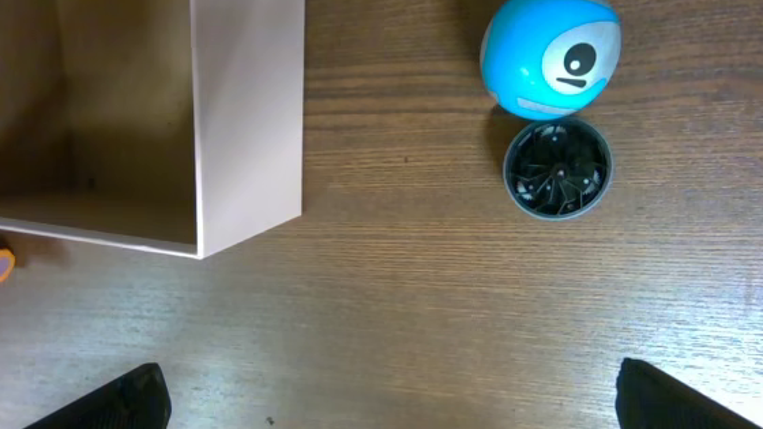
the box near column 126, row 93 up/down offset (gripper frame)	3 cm up
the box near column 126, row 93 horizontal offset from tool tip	18 cm left
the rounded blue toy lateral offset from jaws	7 cm right
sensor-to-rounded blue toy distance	18 cm
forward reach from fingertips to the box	24 cm
